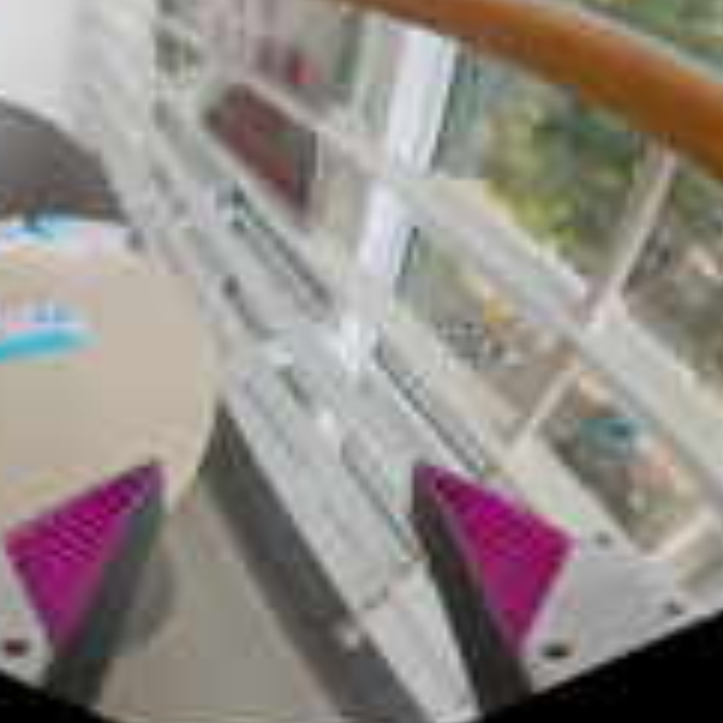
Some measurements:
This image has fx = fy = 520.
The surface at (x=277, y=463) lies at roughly 40.1 inches from the camera.
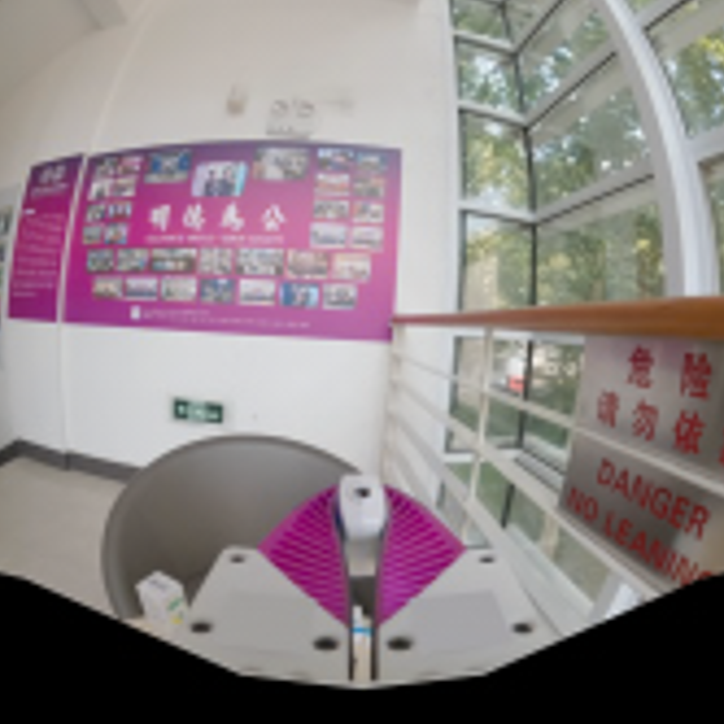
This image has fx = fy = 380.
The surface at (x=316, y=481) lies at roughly 40.7 inches from the camera.
